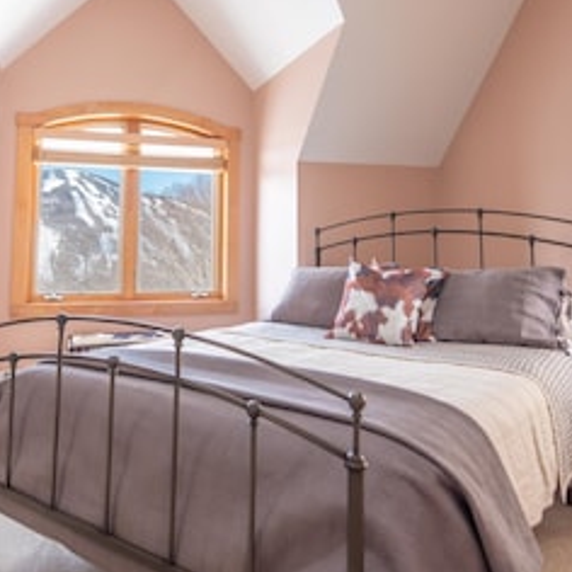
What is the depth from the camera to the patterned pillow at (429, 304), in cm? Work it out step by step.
Opposite edges: (437, 268), (422, 342)
Physical size parallel to the image plane ≈ 33.1 cm
Size in the image = √((437 - 422)² + (342 - 268)²) = 76 px
Focal length ≈ 640 px
Distance = focal length × physical size / size in the image = 640 × 33.1 / 76 = 278.7 cm
